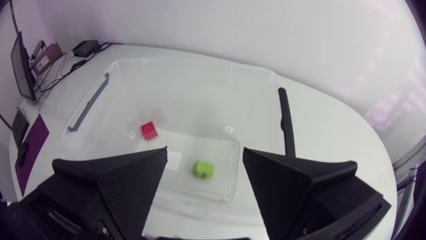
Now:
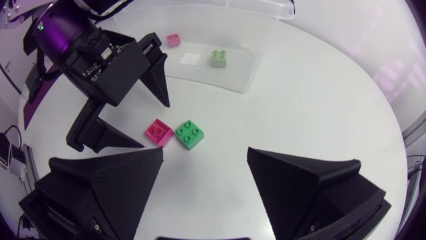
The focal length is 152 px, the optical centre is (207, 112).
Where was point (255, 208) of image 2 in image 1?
out of view
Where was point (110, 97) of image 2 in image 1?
moved
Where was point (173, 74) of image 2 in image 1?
hidden
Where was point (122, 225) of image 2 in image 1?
on the gripper
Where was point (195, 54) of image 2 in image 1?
[175, 151]
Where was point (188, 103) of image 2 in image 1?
[176, 217]
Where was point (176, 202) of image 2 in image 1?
out of view
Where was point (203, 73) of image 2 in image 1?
[186, 180]
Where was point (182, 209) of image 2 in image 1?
out of view
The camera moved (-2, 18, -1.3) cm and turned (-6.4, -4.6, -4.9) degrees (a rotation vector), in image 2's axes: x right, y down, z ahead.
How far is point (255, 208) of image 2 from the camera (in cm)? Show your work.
Same point in image 1: out of view, so can't triangulate
Depth ≈ 17.3 cm
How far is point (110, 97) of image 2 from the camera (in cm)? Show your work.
Same point in image 1: it moved, so can't triangulate
Depth ≈ 8.5 cm
